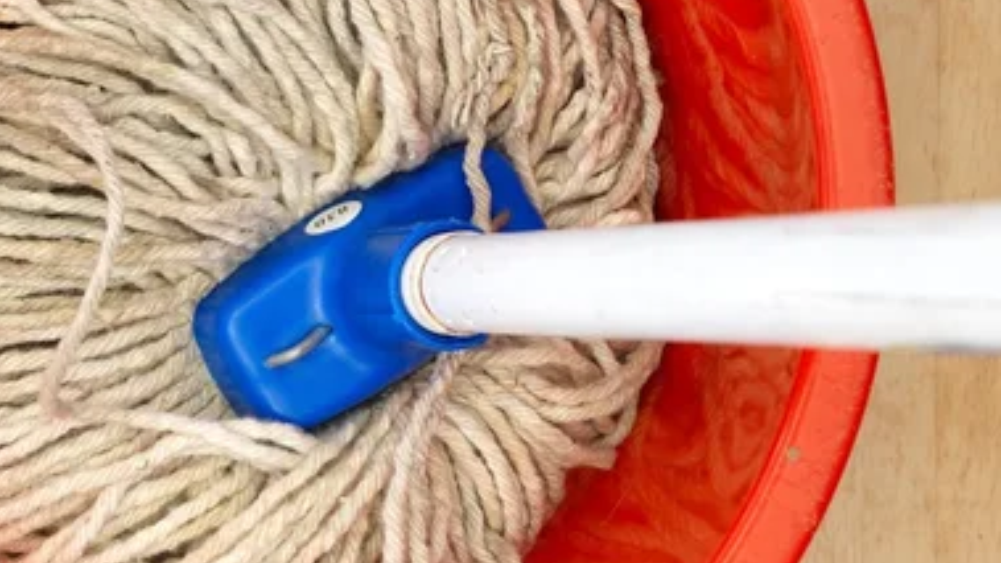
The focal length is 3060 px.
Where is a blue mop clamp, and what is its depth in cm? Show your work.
Location: (344, 294)
Opposite edges: (223, 392), (508, 162)
Size in the image = sqrt((508 - 223)**2 + (392 - 162)**2) = 366 px
True size ~ 8.2 cm
Depth = focal length * true size / size in the image = 3060 * 8.2 / 366 = 68.6 cm
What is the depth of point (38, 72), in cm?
71.3
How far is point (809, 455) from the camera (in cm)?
64.6
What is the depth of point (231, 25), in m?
0.71
